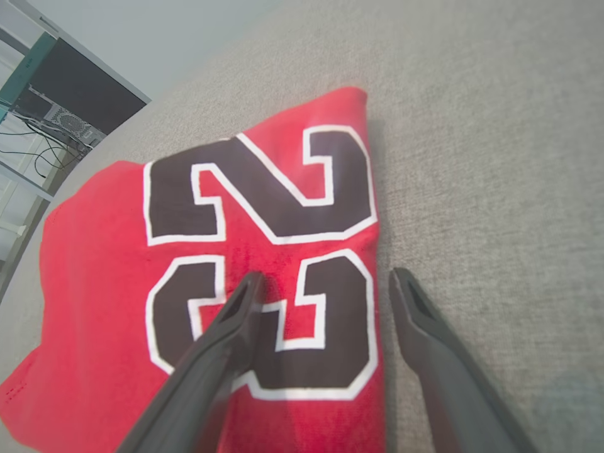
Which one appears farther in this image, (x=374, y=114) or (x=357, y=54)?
(x=357, y=54)

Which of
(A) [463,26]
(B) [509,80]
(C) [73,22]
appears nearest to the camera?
(B) [509,80]

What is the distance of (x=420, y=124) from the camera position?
10.9 centimetres

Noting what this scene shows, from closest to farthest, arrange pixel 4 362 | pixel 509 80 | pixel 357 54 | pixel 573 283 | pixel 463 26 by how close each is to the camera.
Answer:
pixel 573 283
pixel 509 80
pixel 463 26
pixel 357 54
pixel 4 362

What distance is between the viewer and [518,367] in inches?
2.55

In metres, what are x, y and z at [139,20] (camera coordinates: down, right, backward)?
(-0.397, -0.313, -0.640)

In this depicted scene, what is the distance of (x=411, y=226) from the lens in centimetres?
9.4

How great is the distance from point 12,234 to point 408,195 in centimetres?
264.6

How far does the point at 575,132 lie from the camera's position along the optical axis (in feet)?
0.255

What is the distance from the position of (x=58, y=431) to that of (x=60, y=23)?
32.52 inches

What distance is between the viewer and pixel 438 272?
84 millimetres

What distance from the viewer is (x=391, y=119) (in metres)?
0.118

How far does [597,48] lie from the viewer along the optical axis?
0.084 metres

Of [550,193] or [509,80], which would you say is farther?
[509,80]

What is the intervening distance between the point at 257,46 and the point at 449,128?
182mm

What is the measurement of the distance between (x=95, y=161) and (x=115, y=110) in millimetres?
1364

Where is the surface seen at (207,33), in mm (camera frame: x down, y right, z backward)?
(-376, -184, -644)

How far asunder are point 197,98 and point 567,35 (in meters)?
0.239

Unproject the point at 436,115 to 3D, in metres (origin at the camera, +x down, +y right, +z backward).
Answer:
(-0.038, 0.046, -0.107)

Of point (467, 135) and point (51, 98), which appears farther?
point (51, 98)

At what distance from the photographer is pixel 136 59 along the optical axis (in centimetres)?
71.8

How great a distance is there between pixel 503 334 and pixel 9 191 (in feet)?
9.088

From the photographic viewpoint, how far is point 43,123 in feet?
4.467
